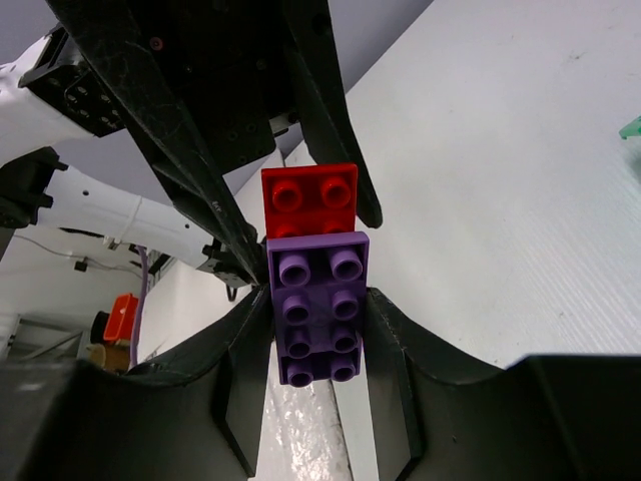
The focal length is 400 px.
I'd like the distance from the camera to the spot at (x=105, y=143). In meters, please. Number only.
0.723
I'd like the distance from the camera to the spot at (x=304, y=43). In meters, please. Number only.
0.148
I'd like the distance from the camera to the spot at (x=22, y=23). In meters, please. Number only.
0.570
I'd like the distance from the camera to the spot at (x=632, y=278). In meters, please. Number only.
0.298
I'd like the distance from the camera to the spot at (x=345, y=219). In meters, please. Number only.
0.137
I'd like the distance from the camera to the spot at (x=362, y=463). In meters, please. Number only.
0.413
